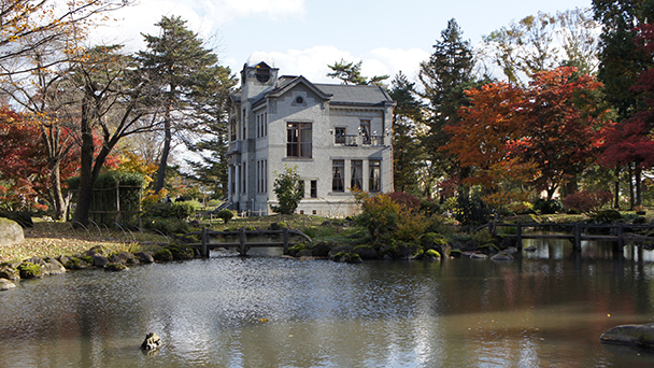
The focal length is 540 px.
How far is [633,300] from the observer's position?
10.8 metres

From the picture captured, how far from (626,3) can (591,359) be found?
19144 millimetres

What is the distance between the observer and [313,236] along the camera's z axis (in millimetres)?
21609

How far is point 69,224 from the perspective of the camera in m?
22.7

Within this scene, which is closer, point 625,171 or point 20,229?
point 20,229

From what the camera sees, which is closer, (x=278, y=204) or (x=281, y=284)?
(x=281, y=284)

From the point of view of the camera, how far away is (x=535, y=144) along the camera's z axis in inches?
1150

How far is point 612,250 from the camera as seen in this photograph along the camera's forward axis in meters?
20.2

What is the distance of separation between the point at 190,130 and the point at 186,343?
1458cm

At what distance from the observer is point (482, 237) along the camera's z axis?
19.8 m

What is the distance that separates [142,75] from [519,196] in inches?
600

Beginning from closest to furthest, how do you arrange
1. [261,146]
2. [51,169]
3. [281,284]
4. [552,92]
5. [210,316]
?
1. [210,316]
2. [281,284]
3. [51,169]
4. [552,92]
5. [261,146]

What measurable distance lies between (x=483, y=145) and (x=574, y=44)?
12.3 meters

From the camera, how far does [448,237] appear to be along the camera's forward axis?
20062 mm

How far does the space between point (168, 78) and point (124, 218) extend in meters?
6.42

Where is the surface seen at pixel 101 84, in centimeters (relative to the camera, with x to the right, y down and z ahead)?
(-885, -391, 2120)

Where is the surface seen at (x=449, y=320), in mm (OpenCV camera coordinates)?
(2141, 2386, 9469)

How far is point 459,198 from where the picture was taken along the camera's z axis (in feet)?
76.6

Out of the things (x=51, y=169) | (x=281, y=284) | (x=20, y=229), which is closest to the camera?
(x=281, y=284)

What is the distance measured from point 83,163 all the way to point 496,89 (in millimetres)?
21775

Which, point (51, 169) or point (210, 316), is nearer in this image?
point (210, 316)

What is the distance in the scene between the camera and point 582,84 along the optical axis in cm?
2830

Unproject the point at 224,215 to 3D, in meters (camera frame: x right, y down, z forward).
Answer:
(-5.42, 1.67, 28.48)
